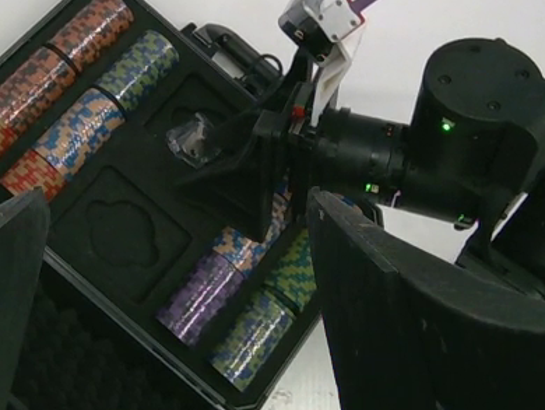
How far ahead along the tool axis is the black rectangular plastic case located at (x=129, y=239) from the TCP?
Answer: Around 13.7 cm.
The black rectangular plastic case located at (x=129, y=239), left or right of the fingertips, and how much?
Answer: 5.0 cm left.
